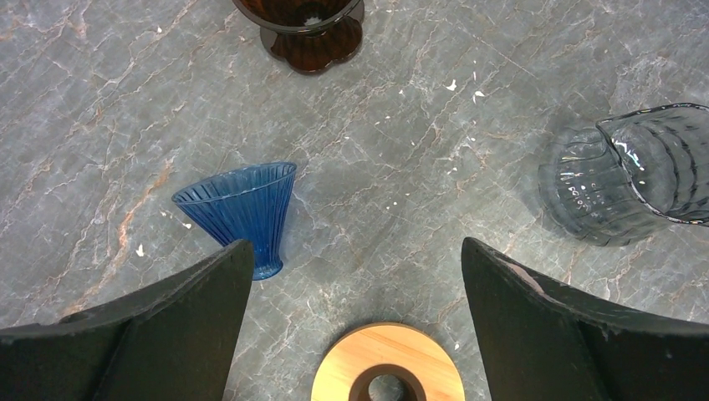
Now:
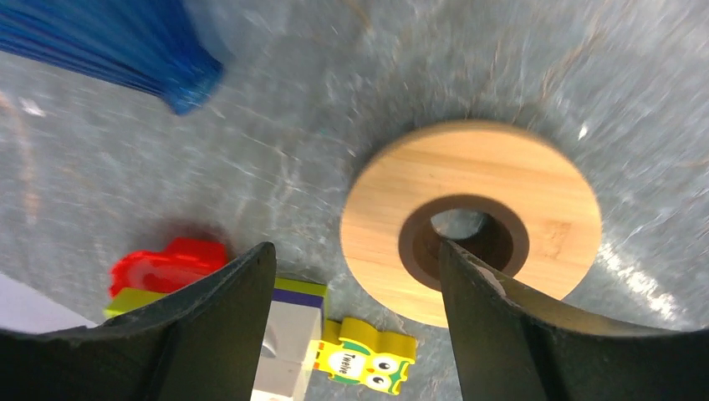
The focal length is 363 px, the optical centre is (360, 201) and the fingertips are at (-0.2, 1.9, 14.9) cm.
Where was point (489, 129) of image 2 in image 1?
[412, 329]
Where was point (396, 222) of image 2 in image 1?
[352, 376]
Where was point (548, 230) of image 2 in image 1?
[437, 398]
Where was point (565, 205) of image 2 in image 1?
[447, 383]
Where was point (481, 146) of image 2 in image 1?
[407, 337]
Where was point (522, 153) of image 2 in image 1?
[427, 346]
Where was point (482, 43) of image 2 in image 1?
[412, 288]
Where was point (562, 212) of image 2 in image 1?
[445, 387]
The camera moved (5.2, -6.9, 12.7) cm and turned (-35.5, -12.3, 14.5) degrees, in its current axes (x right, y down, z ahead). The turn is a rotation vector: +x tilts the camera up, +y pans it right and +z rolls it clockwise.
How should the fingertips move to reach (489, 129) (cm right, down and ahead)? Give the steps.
Match in image 1: (412, 329)
Lens distortion: small
With the camera's turn undone = (412, 329) rotated by (35.5, 12.3, -14.5) degrees = (499, 69)
Shift in y = 69 - 129 = -60 px
Pixels from centre = 69 - 201 = -132 px
Depth = (focal length · move down - pixels from centre · move ahead) / shift = (363 · (-6.9) - (-132) · 12.7) / (-60) = (-2504.7 - (-1676.4)) / (-60) = -828.3 / (-60) = 13.8 cm
Right of the camera = (x - centre x) · depth / focal length = (489 - 360) · 13.8 / 363 = 4.9 cm
Down from the camera = (y - centre y) · depth / focal length = (129 - 201) · 13.8 / 363 = -2.7 cm
Offset = (right, down, depth) - fingertips = (4.9, -2.7, 13.8) - (-0.2, 1.9, 14.9) = (5.1, -4.6, -1.1) cm
Would closing now pinch that exact spot? no
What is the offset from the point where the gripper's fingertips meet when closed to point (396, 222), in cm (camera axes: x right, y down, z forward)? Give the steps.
Match in image 1: (352, 376)
Lens distortion: small
With the camera's turn undone = (352, 376) rotated by (35.5, 12.3, -14.5) degrees = (444, 128)
Shift in y = 128 - 222 = -94 px
Pixels from centre = 128 - 201 = -73 px
Depth = (focal length · move down - pixels from centre · move ahead) / shift = (363 · (-6.9) - (-73) · 12.7) / (-94) = (-2504.7 - (-927.1)) / (-94) = -1577.6 / (-94) = 16.8 cm
Right of the camera = (x - centre x) · depth / focal length = (396 - 360) · 16.8 / 363 = 1.7 cm
Down from the camera = (y - centre y) · depth / focal length = (222 - 201) · 16.8 / 363 = 1.0 cm
Offset = (right, down, depth) - fingertips = (1.7, 1.0, 16.8) - (-0.2, 1.9, 14.9) = (1.9, -0.9, 1.9) cm
Would closing now pinch that exact spot? no
